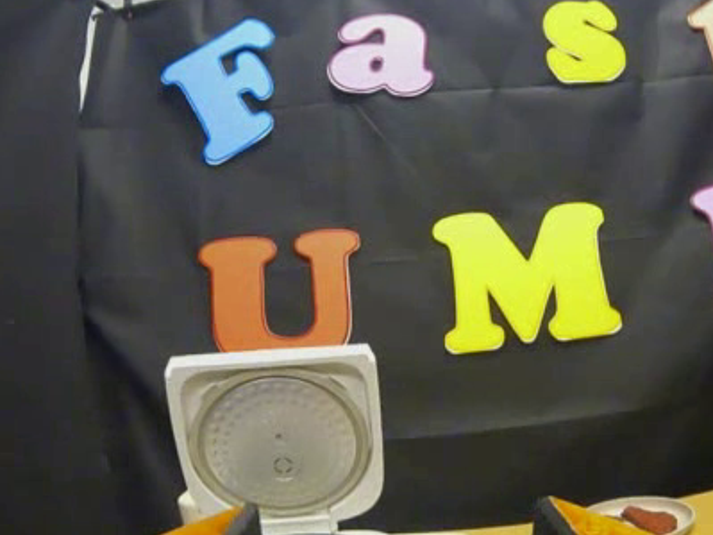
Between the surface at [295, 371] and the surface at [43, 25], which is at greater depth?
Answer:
surface at [43, 25]
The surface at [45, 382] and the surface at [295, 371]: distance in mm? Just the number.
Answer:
629
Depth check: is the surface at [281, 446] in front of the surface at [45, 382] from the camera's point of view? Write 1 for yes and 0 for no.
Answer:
1
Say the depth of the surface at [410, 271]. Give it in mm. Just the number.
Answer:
1104
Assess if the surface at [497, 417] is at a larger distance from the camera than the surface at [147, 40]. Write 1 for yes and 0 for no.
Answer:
0
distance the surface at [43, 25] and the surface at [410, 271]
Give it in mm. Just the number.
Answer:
995
